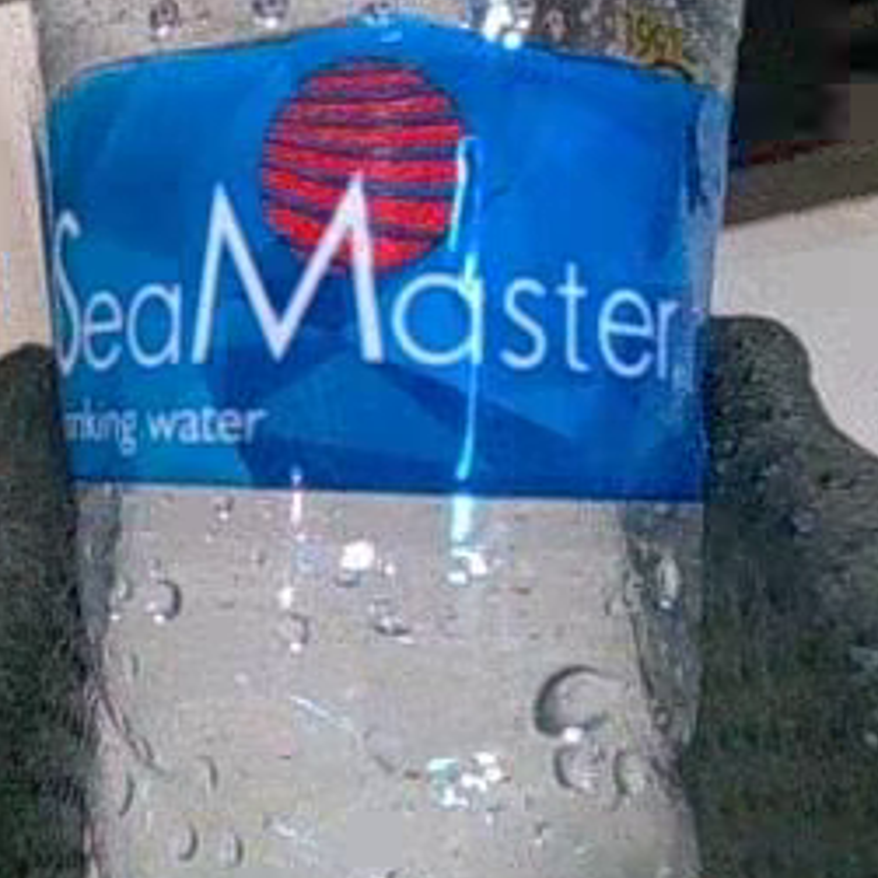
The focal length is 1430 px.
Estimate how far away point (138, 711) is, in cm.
8.4
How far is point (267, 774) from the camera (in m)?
0.080
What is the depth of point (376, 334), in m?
0.077
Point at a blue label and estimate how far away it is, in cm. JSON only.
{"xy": [393, 257], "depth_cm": 7.7}
